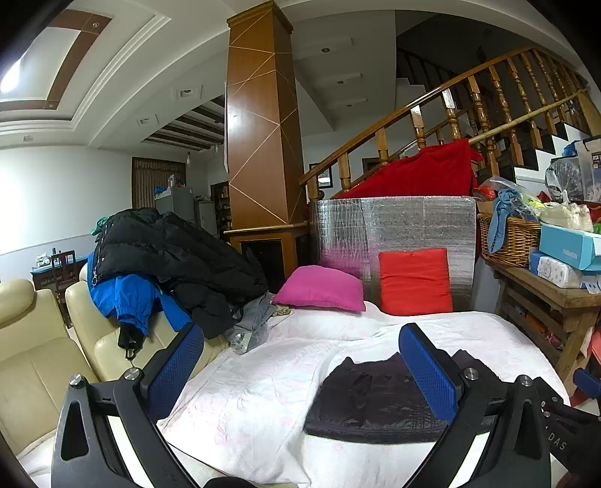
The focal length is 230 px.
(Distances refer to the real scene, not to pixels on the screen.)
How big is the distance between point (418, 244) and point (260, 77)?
4.620ft

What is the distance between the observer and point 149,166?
374.5cm

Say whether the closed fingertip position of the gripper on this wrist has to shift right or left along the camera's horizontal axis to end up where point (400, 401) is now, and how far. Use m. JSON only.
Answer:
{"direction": "right", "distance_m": 0.239}

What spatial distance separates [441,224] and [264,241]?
3.326 feet

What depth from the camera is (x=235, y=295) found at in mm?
906

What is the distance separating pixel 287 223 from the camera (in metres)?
1.23

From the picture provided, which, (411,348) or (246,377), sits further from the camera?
(246,377)

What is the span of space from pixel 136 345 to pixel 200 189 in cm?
530.4

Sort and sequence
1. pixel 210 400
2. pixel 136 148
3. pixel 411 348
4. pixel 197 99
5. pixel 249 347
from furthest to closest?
1. pixel 136 148
2. pixel 197 99
3. pixel 249 347
4. pixel 210 400
5. pixel 411 348

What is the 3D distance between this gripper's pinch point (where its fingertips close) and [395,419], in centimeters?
45.7

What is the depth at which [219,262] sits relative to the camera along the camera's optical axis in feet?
2.85

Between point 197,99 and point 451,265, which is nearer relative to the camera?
point 451,265

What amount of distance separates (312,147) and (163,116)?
311.9cm

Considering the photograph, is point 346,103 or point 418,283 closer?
point 418,283

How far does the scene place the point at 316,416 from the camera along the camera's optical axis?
435 mm

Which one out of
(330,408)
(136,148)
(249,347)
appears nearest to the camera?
(330,408)

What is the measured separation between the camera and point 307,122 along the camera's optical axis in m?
3.85

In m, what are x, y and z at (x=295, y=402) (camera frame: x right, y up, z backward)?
(-0.011, -0.397, -0.540)

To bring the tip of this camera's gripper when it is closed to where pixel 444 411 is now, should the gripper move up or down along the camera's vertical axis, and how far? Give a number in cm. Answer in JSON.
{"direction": "down", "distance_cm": 2.5}

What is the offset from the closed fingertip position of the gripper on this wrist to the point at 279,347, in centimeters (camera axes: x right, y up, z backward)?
(-7.8, -32.4, -74.1)

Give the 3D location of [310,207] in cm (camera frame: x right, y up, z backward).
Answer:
(6.5, 30.3, -136.8)

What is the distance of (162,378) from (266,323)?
3.030 feet

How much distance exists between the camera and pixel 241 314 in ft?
3.00

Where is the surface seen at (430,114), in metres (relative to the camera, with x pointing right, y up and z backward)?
(2.350, 2.561, -3.050)

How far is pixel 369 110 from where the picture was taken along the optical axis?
3.75m

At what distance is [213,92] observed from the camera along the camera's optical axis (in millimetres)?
2311

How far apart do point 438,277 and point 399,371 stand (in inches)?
27.56
